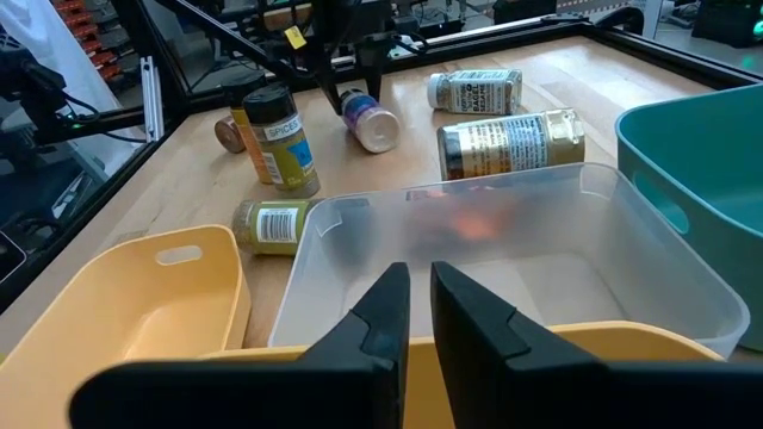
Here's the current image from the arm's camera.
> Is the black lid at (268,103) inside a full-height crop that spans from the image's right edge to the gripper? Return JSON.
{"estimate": "no"}
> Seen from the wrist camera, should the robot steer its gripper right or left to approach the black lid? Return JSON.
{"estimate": "left"}
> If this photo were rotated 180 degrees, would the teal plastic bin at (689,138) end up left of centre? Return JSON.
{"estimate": "yes"}
